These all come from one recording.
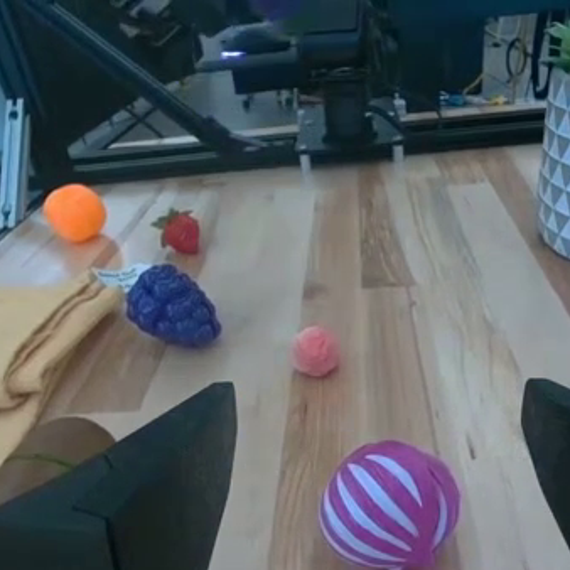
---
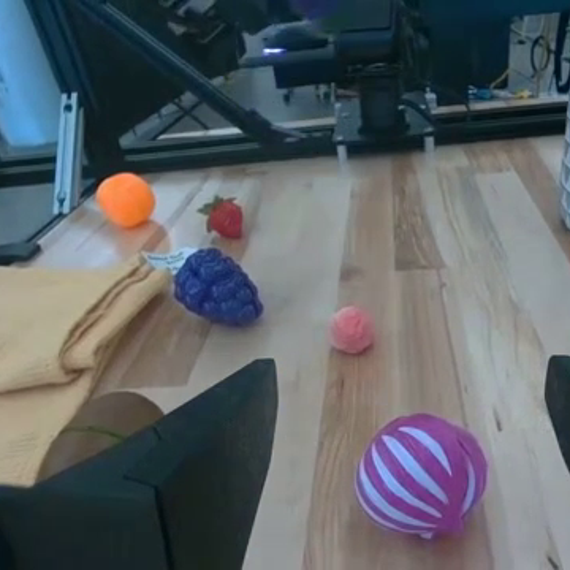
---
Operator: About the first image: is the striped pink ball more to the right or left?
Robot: right
